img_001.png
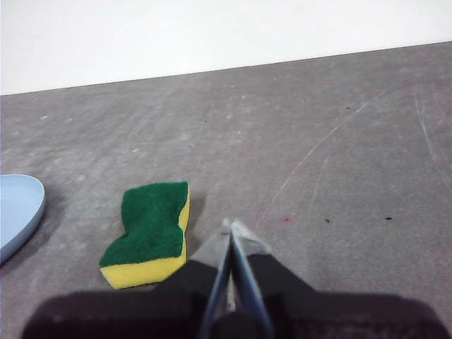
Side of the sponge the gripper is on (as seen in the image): right
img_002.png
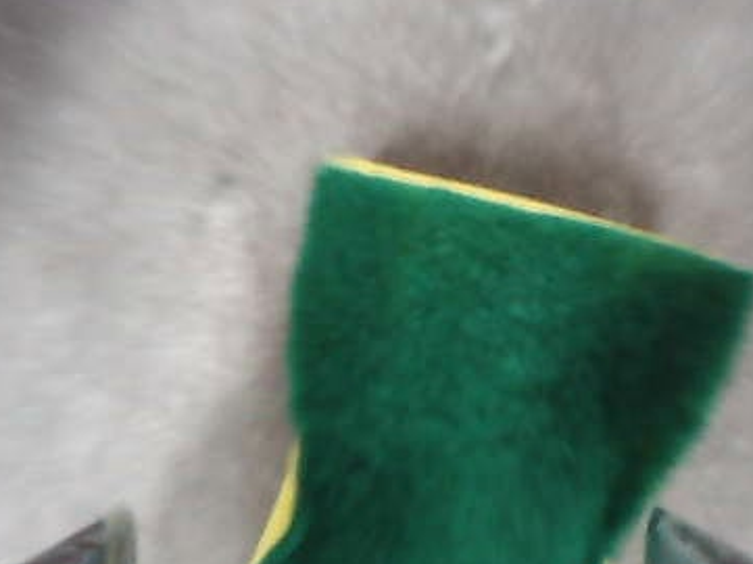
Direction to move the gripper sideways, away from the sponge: left.
